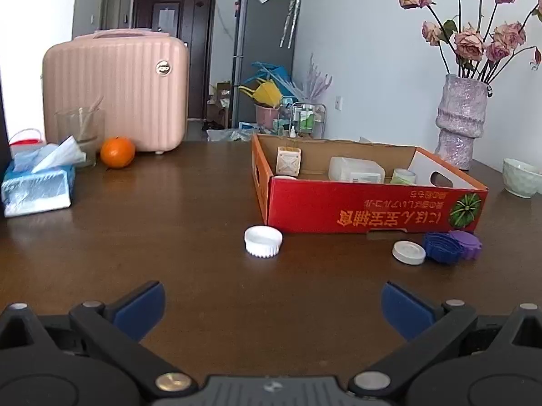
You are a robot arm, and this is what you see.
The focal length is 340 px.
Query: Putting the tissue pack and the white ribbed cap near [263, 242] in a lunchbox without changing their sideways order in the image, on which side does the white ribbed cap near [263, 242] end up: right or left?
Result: right
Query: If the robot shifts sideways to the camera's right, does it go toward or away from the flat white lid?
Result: toward
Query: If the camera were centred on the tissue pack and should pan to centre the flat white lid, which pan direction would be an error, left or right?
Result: left
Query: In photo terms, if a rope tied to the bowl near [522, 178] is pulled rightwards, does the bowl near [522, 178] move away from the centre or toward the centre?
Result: away from the centre
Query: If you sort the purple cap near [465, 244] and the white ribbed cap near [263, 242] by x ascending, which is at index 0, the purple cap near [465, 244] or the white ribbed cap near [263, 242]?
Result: the white ribbed cap
